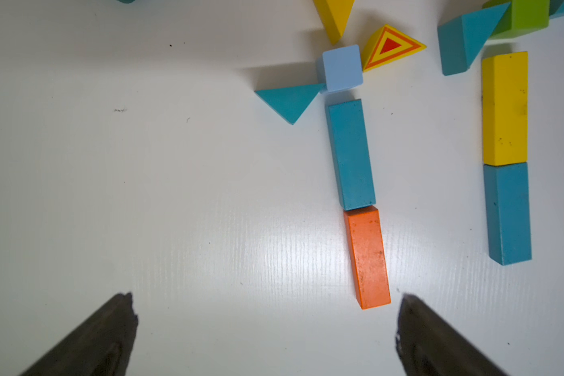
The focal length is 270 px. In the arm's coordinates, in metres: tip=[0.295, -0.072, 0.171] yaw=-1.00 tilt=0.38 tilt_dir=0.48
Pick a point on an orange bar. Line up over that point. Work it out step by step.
Orange bar: pixel (367, 256)
Where the gripper would land: (260, 196)
Gap right in the picture: about 0.098 m
Gap up in the picture: about -0.051 m
Picture right, in the arm's axes = (cos(yaw), sin(yaw)) = (cos(-1.00), sin(-1.00)) = (0.540, -0.841)
Picture up, in the arm's axes = (-sin(yaw), cos(yaw)) = (0.841, 0.540)
Move = gap right * picture right + gap up * picture up = 0.098 * (0.540, -0.841) + (-0.051) * (0.841, 0.540) = (0.010, -0.110) m
Goal = tip + move = (0.295, -0.072) + (0.010, -0.110) = (0.305, -0.182) m
Length of the move = sqrt(0.010^2 + (-0.110)^2) = 0.110 m
Lined up before moving (within 0.02 m)? 0.110 >= 0.02, so no
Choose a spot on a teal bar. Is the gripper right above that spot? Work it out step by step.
Teal bar: pixel (350, 154)
Where the gripper would land: (260, 196)
Gap right in the picture: about 0.079 m
Gap up in the picture: about 0.038 m
Picture right, in the arm's axes = (cos(yaw), sin(yaw)) = (cos(-1.00), sin(-1.00)) = (0.540, -0.841)
Picture up, in the arm's axes = (-sin(yaw), cos(yaw)) = (0.841, 0.540)
Move = gap right * picture right + gap up * picture up = 0.079 * (0.540, -0.841) + 0.038 * (0.841, 0.540) = (0.075, -0.046) m
Goal = tip + move = (0.295, -0.072) + (0.075, -0.046) = (0.370, -0.118) m
Length of the move = sqrt(0.075^2 + (-0.046)^2) = 0.088 m
Lined up (within 0.02 m)? 0.088 >= 0.02, so no
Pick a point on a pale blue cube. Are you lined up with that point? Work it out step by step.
Pale blue cube: pixel (340, 66)
Where the gripper would land: (260, 196)
Gap right in the picture: about 0.064 m
Gap up in the picture: about 0.106 m
Picture right, in the arm's axes = (cos(yaw), sin(yaw)) = (cos(-1.00), sin(-1.00)) = (0.540, -0.841)
Picture up, in the arm's axes = (-sin(yaw), cos(yaw)) = (0.841, 0.540)
Move = gap right * picture right + gap up * picture up = 0.064 * (0.540, -0.841) + 0.106 * (0.841, 0.540) = (0.124, 0.003) m
Goal = tip + move = (0.295, -0.072) + (0.124, 0.003) = (0.419, -0.069) m
Length of the move = sqrt(0.124^2 + 0.003^2) = 0.124 m
Lined up (within 0.02 m)? 0.124 >= 0.02, so no
